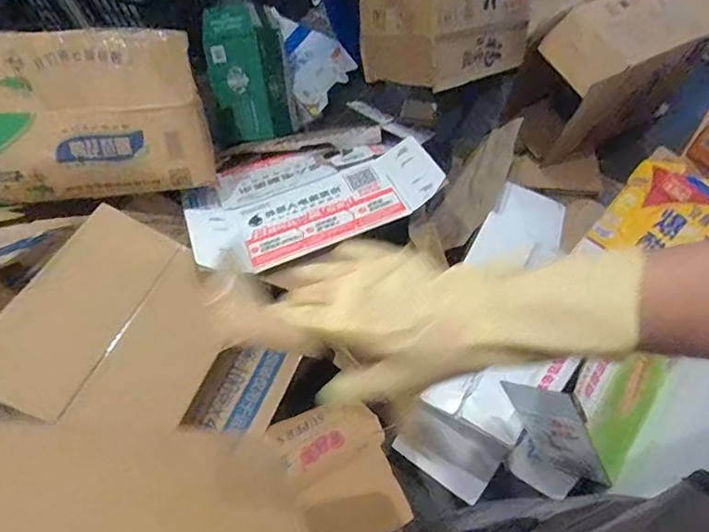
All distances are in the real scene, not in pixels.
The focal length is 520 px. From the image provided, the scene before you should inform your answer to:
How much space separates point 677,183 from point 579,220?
0.975 ft

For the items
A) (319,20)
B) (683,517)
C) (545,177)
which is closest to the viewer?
(683,517)

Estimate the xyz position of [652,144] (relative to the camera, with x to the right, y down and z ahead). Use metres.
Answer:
(0.884, -0.356, 1.523)

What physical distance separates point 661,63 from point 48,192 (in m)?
1.433

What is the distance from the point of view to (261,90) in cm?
147.3

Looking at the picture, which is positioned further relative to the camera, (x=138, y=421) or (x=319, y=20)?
(x=319, y=20)

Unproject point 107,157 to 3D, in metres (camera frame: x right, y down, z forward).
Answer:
(-0.472, -0.204, 1.061)

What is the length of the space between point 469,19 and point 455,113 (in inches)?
16.54

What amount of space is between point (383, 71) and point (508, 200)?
45.7 cm

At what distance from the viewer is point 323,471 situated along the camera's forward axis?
1000mm

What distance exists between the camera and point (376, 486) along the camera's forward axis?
99.0 cm

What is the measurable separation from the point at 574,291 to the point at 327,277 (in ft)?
0.615

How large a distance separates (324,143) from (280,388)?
63.6 cm

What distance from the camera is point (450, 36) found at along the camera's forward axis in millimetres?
1187

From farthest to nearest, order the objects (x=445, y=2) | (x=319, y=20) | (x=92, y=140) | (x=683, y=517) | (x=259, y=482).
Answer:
(x=319, y=20), (x=445, y=2), (x=92, y=140), (x=259, y=482), (x=683, y=517)

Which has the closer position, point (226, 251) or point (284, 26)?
point (226, 251)

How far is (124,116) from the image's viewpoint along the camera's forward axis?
3.416 feet

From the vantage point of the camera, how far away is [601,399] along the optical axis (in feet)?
3.039

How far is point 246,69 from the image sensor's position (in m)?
1.465

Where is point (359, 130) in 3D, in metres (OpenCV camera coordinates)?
(0.016, -0.323, 1.300)

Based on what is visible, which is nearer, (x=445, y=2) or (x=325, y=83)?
(x=445, y=2)

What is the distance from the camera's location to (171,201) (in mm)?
1214

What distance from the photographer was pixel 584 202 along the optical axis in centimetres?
148.1
